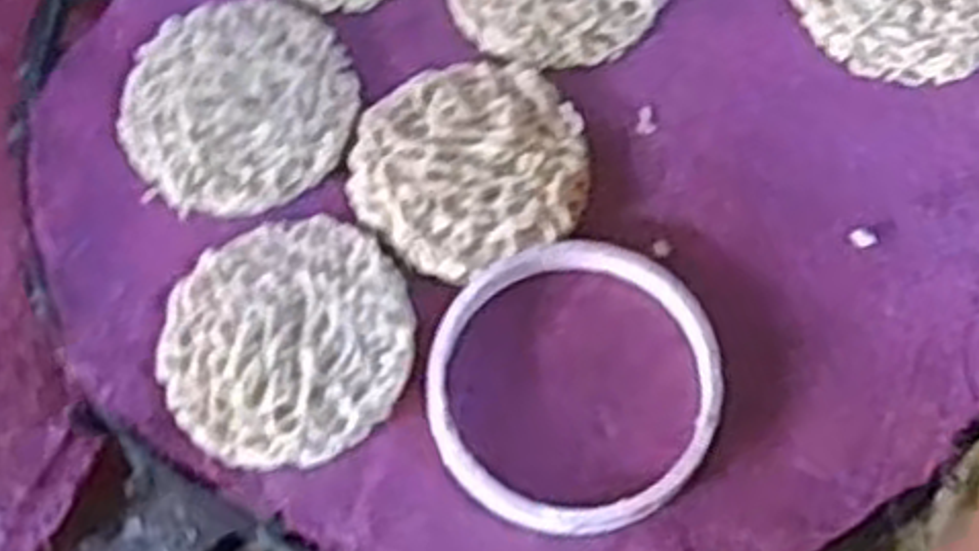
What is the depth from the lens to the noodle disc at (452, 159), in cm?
46.5
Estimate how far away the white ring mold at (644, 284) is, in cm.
42.6
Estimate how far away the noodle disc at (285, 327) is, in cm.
43.3
